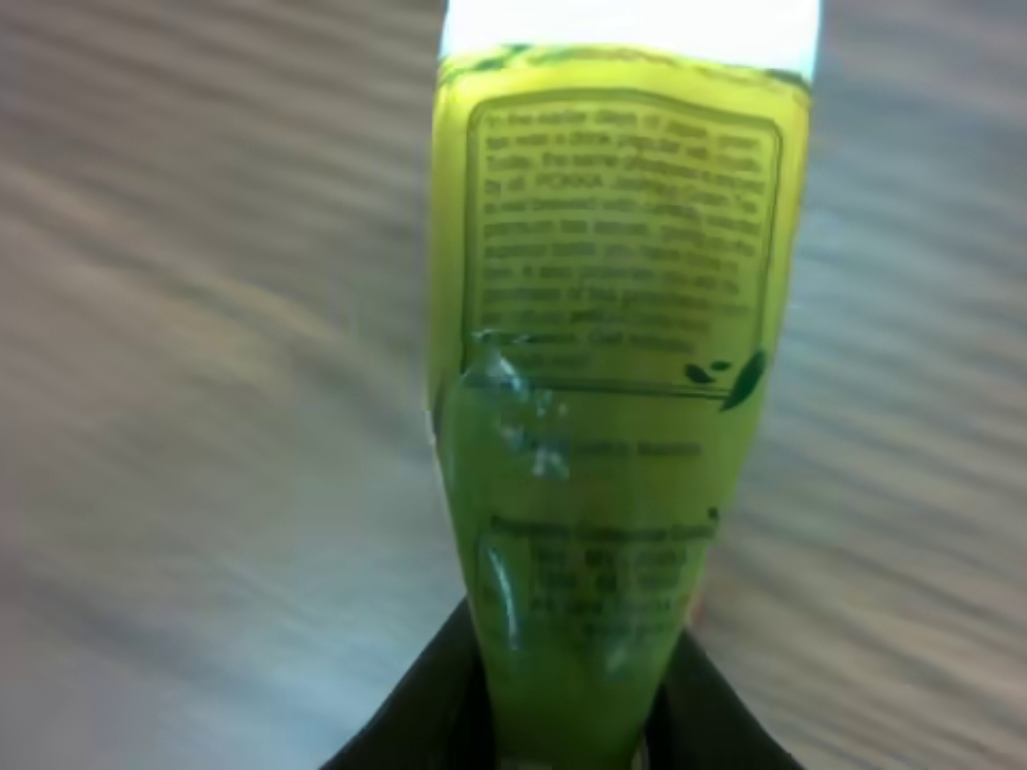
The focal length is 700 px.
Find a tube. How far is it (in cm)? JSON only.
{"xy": [623, 105], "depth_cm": 6.8}
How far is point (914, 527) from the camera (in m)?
0.132
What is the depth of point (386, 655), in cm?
13.9
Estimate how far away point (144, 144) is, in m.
0.133
